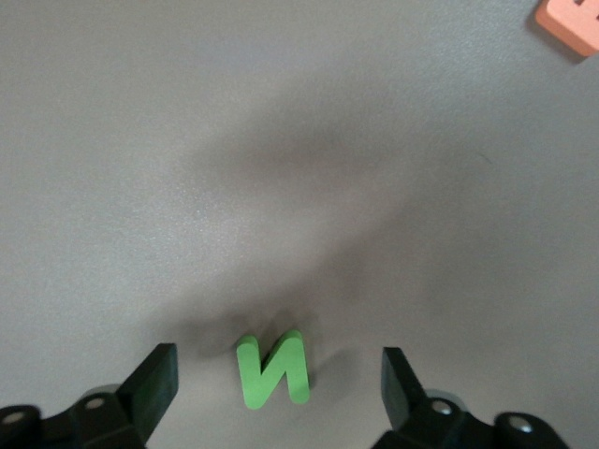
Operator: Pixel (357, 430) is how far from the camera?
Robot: About 17.3 centimetres from the camera.
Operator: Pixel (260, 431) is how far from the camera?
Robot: About 17.2 centimetres from the camera.
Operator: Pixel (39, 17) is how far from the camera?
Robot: About 14.9 centimetres from the camera.
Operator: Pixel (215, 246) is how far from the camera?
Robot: About 16.1 centimetres from the camera.
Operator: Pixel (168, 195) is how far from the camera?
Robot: About 15.8 centimetres from the camera.
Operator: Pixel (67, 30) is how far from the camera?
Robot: About 14.9 centimetres from the camera.
